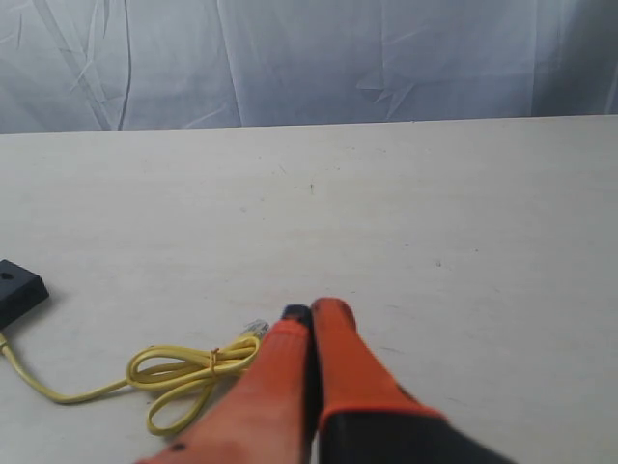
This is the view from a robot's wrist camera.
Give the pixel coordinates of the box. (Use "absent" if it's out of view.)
(16, 288)
